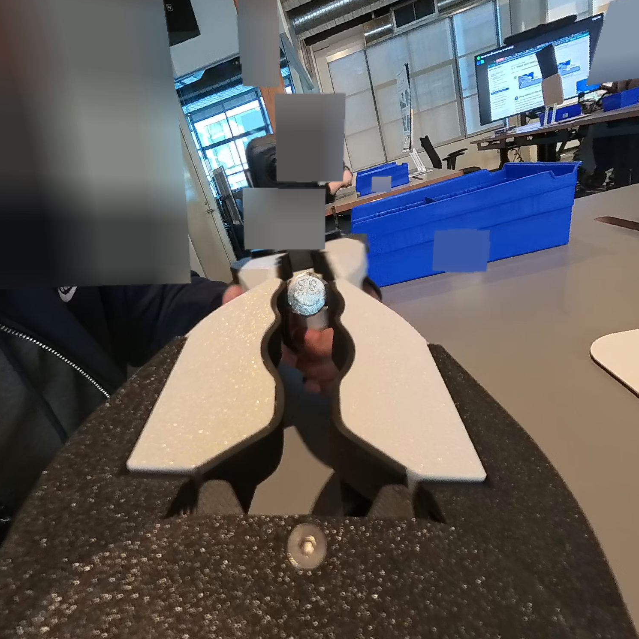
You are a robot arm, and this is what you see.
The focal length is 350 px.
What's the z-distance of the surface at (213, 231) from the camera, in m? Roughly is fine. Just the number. 4.20
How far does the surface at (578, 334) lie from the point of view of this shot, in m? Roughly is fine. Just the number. 0.29
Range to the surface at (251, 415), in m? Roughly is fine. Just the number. 0.07
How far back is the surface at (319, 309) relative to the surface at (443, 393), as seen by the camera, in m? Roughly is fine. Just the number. 0.05
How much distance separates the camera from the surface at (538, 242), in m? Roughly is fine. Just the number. 0.47
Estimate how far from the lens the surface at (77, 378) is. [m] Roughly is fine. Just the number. 0.32
